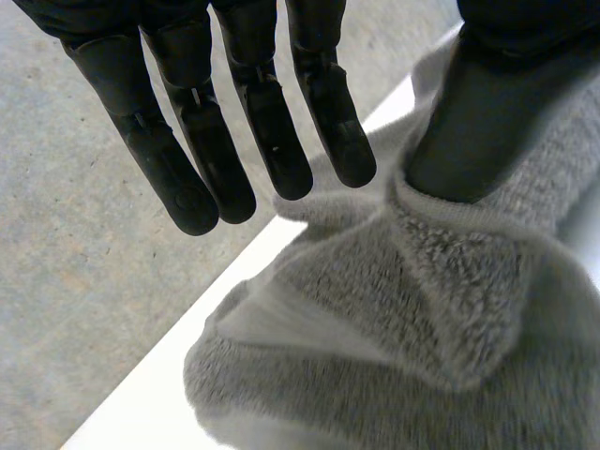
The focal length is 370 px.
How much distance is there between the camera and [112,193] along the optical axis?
1.829 feet

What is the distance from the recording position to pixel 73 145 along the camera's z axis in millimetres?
540

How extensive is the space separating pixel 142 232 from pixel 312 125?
36.7 centimetres

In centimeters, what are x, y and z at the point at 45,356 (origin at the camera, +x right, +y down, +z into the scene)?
(-35.5, 17.9, 50.6)

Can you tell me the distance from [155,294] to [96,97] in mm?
315

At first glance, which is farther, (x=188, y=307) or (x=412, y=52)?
(x=412, y=52)

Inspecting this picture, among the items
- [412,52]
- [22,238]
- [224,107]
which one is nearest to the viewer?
[22,238]

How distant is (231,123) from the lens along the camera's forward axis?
645 millimetres

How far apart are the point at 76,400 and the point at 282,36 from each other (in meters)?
0.699

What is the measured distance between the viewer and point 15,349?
0.493 metres

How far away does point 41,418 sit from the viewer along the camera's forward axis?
0.499 metres

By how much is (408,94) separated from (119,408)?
67.7 centimetres

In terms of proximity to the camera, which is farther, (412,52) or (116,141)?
(412,52)

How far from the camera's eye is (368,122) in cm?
73.1

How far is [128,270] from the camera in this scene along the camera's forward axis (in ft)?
1.833

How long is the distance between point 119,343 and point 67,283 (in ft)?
0.379

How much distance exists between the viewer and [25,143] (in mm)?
515

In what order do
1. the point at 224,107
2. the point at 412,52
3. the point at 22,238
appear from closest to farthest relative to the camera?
the point at 22,238
the point at 224,107
the point at 412,52

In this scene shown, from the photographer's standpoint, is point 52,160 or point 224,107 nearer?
point 52,160

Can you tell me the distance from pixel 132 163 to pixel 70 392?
0.344 meters

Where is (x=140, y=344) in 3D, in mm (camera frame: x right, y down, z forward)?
(-245, 178, 557)

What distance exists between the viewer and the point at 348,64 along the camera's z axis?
76.1 centimetres

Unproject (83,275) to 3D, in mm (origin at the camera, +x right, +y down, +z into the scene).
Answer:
(-317, 69, 533)
